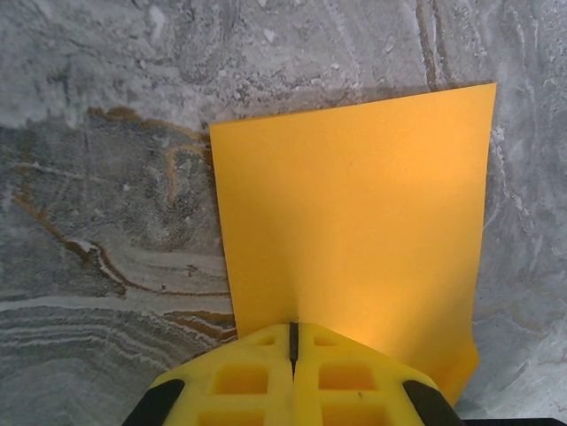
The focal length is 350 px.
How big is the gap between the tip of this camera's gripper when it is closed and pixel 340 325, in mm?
17

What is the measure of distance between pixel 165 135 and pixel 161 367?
0.05 meters

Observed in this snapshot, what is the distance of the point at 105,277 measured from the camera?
0.07 meters

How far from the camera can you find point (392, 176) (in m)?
0.10

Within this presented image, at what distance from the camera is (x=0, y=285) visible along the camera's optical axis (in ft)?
0.20

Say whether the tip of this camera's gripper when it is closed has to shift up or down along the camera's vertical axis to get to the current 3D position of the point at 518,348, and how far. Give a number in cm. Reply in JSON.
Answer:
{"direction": "down", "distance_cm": 3.1}

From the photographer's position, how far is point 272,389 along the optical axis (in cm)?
6.1

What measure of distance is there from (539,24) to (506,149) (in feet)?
0.13

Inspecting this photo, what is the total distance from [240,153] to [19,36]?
0.04 metres

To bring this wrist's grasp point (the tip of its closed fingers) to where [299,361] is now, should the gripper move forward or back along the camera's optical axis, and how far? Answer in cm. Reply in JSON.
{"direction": "back", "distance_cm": 2.3}

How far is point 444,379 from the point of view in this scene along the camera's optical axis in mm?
140

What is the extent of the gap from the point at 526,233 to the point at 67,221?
0.530ft

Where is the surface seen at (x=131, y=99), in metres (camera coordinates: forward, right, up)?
(0.062, -0.028, 0.020)

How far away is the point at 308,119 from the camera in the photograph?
0.08 m

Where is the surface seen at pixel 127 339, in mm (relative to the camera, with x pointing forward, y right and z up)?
(73, -34, -26)

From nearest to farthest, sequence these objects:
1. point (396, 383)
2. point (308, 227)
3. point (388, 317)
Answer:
point (396, 383) → point (308, 227) → point (388, 317)

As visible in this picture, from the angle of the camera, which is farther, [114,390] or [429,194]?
[429,194]

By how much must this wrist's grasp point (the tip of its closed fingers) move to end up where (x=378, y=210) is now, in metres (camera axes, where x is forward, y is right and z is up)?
(0.004, 0.024, 0.036)

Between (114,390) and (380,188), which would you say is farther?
(380,188)

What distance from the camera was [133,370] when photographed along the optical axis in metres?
0.07

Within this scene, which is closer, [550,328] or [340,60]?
[340,60]

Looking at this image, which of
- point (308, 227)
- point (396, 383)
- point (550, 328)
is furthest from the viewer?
point (550, 328)

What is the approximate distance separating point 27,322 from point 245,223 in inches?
1.76

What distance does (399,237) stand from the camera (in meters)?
0.10

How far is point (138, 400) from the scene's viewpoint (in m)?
0.08

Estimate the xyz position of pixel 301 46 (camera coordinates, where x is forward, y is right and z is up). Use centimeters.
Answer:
(7.5, 0.3, 3.6)

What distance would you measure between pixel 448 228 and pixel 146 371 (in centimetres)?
9.8
